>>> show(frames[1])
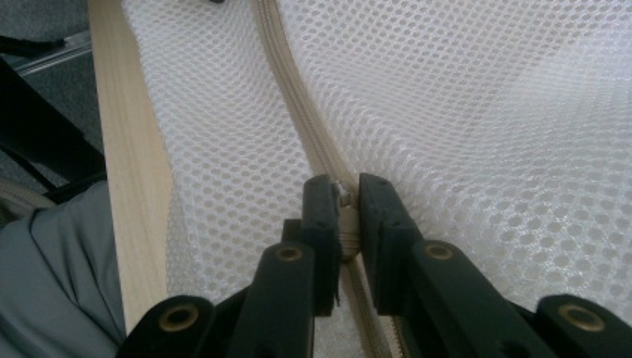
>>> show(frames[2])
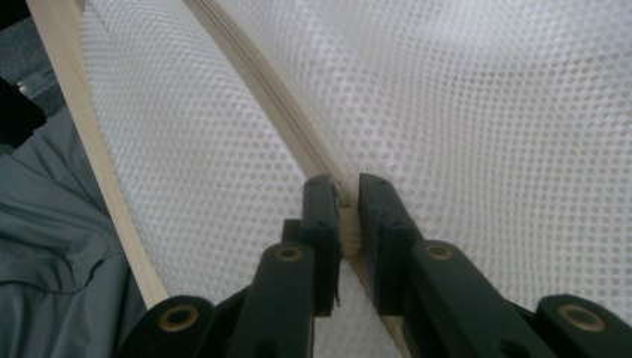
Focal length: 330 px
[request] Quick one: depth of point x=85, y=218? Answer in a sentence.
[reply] That's 0.244 meters.
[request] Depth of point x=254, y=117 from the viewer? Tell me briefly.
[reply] Maybe 0.112 meters.
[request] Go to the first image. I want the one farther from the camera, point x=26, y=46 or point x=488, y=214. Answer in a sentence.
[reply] Point x=26, y=46 is the more distant one.
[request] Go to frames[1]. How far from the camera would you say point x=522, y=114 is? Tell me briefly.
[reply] Roughly 0.111 meters from the viewpoint.
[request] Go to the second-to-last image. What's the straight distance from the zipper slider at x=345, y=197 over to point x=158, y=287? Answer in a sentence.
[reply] That's roughly 0.097 meters.
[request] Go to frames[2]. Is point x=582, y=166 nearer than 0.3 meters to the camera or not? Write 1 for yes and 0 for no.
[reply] 1
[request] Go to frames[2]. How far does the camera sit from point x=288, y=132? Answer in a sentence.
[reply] It's about 0.111 meters away.
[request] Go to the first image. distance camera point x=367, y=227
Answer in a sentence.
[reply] I'd estimate 0.083 meters.
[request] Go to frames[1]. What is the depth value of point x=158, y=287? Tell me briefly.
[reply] 0.139 meters, roughly.
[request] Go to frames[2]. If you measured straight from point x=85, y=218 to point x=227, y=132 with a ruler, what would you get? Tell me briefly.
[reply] Roughly 0.201 meters in a straight line.
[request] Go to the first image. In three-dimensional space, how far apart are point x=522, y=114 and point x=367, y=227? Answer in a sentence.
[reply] That's roughly 0.074 meters.
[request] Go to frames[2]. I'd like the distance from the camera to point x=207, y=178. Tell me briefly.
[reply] Somewhere near 0.111 meters.
